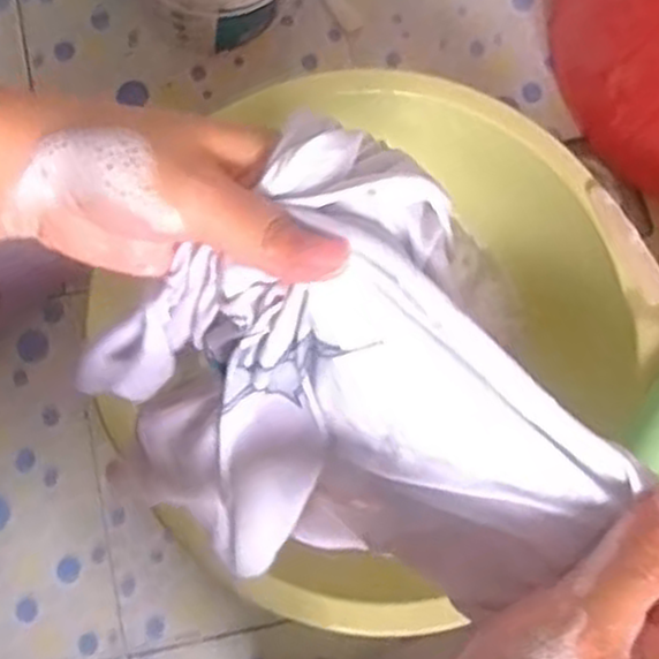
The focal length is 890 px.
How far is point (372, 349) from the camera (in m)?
0.302
